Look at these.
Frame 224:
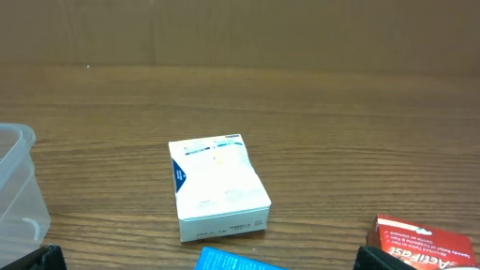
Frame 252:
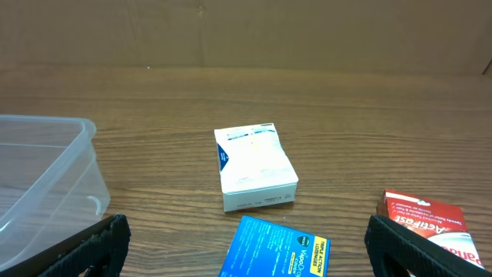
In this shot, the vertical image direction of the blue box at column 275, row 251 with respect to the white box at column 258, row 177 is down.
